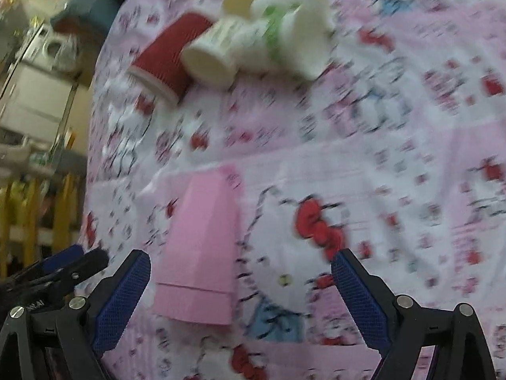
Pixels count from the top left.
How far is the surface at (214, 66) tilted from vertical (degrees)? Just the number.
12
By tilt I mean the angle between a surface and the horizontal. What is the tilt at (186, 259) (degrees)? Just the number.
27
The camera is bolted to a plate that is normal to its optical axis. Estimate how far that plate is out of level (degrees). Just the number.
29
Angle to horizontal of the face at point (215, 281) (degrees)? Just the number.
67
